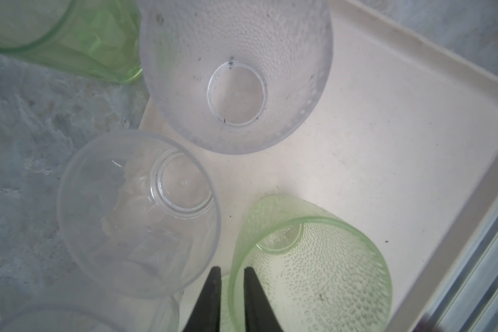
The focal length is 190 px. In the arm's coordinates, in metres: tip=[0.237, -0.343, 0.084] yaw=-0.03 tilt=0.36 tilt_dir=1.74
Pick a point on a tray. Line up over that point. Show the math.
Tray: pixel (391, 154)
Spot straight below the gripper: (238, 221)
Error right in the picture ~ 0.123 m
Error up in the picture ~ 0.055 m
Picture right, in the arm's axes = (cos(yaw), sin(yaw)) = (cos(-0.03), sin(-0.03)) = (1.000, -0.030)
Picture up, in the arm's axes = (-sin(yaw), cos(yaw)) = (0.030, 1.000)
Move = error right * picture right + error up * picture up = 0.123 * (1.000, -0.030) + 0.055 * (0.030, 1.000) = (0.125, 0.051) m
Target = tip + move = (0.237, -0.343) + (0.125, 0.051) = (0.362, -0.292) m
Distance to move = sqrt(0.125**2 + 0.051**2) = 0.135 m
Already lined up (within 0.02 m)? 0.135 >= 0.02, so no
